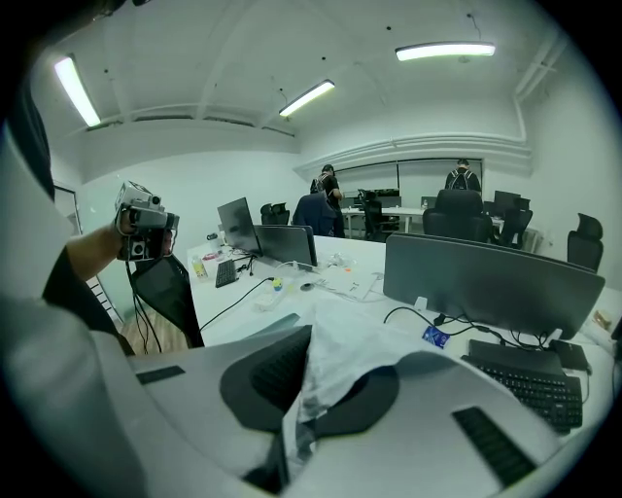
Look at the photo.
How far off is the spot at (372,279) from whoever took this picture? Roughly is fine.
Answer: 0.6 meters from the camera.
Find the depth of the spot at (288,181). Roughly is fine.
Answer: I'd estimate 3.8 meters.
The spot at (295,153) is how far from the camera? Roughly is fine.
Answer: 3.9 meters.
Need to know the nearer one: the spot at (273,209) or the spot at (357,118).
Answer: Pretty sure it's the spot at (273,209).
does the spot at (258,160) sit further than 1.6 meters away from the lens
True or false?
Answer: True.
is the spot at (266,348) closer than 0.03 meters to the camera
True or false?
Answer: False.
